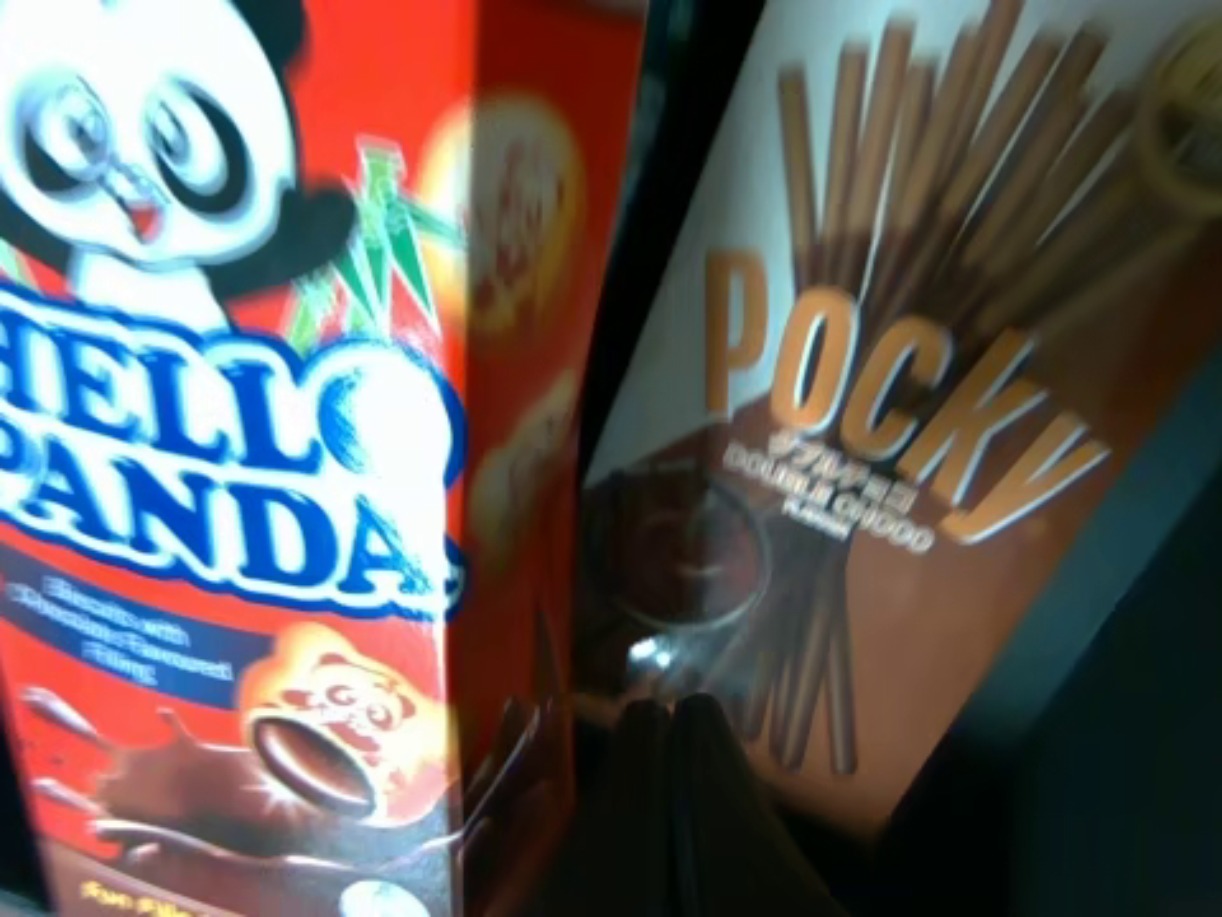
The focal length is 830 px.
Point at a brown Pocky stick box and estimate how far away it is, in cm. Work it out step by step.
Pixel: (1009, 179)
Edge pixels: (702, 176), (1134, 451)
Size in pixels = sqrt((1134 - 702)^2 + (451 - 176)^2) = 512 px
True size ≈ 7.5 cm
Depth = focal length * true size / size in pixels = 830 * 7.5 / 512 = 12.2 cm
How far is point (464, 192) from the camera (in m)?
0.064
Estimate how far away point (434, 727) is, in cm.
8.3
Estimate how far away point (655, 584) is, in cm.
14.4
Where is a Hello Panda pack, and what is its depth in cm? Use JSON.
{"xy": [245, 207], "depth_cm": 6.7}
